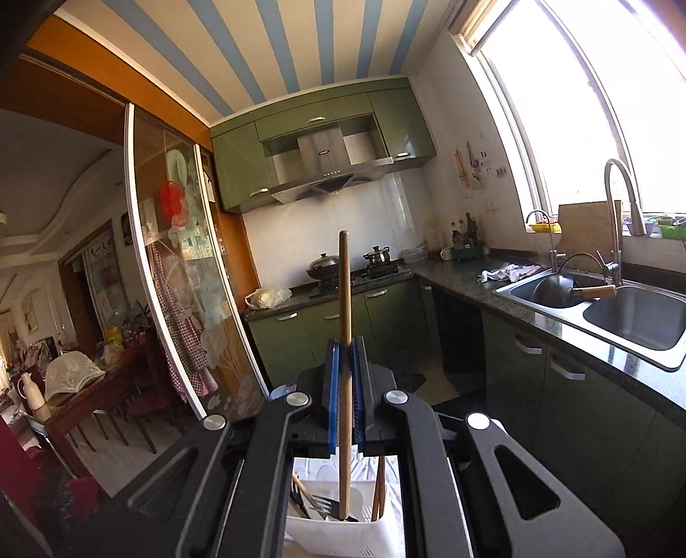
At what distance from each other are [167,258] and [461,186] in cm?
199.6

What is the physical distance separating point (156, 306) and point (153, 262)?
0.225m

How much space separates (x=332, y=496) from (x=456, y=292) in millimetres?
1045

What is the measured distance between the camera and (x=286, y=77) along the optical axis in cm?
145.1

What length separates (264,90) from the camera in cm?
154.2

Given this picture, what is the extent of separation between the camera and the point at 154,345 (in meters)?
1.337

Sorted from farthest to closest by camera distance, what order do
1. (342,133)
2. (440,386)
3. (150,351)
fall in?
(342,133)
(440,386)
(150,351)

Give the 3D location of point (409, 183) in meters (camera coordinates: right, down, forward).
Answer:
(0.638, -0.926, 2.267)

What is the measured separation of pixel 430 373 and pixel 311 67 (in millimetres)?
2421

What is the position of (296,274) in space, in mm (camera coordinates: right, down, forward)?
(-392, -83, 2352)

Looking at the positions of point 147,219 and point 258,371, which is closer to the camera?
point 147,219

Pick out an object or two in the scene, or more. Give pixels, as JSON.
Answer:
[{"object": "caddy", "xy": [343, 532]}, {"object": "steel sink", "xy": [618, 313]}, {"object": "wooden chopstick", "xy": [344, 344]}]

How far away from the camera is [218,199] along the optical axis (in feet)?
6.282

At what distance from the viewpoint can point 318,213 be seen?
2286 millimetres

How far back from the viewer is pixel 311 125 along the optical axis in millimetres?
1793

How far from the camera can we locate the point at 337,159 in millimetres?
1918

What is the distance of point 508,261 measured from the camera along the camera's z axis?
4.194 ft

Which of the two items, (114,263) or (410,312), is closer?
(410,312)
